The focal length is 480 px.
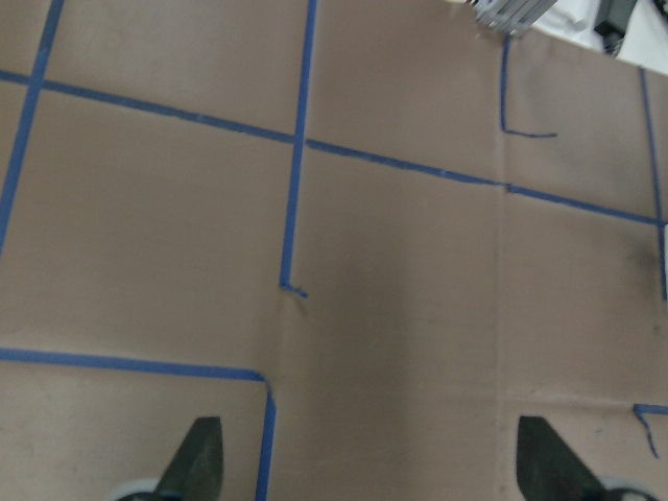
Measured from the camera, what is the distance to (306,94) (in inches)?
18.43

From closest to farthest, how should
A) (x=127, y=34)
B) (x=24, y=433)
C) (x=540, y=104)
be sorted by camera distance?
(x=24, y=433)
(x=127, y=34)
(x=540, y=104)

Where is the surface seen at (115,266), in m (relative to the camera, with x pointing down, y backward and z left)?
(0.012, -0.419, 0.192)

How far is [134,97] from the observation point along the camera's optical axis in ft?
1.418

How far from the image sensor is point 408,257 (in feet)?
1.571

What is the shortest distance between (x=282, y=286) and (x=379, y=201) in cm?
12.6

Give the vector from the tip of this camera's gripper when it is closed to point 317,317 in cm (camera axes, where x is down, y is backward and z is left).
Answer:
(0.4, -29.4, 3.0)

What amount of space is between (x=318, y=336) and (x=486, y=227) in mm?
207

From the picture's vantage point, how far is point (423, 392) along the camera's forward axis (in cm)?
47.3

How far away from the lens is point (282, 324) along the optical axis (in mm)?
447

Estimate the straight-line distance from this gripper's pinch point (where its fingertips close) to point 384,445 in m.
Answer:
0.327

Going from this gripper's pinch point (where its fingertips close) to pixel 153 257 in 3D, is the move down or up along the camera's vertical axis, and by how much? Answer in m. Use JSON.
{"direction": "up", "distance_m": 0.053}

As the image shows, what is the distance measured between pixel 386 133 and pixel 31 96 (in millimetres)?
319

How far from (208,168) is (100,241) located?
112mm

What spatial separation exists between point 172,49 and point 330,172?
0.182m

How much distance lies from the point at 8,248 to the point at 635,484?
65.7 centimetres

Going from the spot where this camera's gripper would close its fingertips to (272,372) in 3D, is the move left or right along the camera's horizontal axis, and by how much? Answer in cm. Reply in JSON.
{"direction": "left", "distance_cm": 7.1}

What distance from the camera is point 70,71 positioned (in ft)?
1.384

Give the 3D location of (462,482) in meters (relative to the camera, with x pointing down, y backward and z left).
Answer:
(0.226, -0.476, -0.124)

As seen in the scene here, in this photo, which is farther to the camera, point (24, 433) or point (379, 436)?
point (379, 436)

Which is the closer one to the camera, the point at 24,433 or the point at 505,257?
the point at 24,433

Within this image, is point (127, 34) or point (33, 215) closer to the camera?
point (33, 215)

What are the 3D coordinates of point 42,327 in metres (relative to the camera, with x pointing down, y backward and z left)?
(0.062, -0.403, 0.246)

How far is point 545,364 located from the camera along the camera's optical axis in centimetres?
50.5

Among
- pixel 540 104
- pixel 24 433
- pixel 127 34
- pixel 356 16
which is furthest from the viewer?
pixel 540 104

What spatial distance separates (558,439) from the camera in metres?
0.128

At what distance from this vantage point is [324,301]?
457mm
